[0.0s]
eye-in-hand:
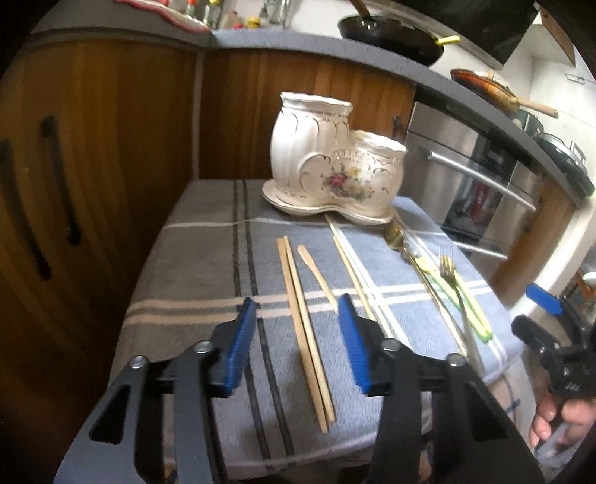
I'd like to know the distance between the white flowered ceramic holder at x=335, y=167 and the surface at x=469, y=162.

~46 centimeters

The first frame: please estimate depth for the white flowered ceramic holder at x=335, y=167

Estimated at 25 centimeters.

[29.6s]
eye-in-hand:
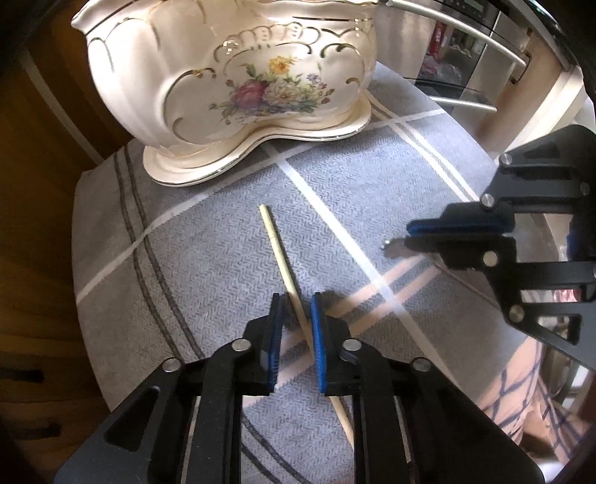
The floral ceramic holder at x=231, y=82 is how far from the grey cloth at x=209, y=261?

I get 10 centimeters.

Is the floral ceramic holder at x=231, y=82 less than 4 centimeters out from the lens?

No

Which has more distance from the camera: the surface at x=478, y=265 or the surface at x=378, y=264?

It would be the surface at x=378, y=264.

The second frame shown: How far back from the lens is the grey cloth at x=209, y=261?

Its depth is about 14 centimeters.

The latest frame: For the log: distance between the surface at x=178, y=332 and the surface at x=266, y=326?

Looks like 7 centimeters.

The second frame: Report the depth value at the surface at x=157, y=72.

Around 6 centimeters.

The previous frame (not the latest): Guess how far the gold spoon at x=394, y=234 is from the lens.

It's roughly 28 centimeters from the lens.

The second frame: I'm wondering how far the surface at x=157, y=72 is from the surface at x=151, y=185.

11 centimeters

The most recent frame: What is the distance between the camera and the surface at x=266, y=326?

Somewhere near 9 centimeters.

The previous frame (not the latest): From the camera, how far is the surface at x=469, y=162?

Somewhere near 44 centimeters.

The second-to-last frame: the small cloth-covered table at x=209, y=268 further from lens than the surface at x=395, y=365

Yes

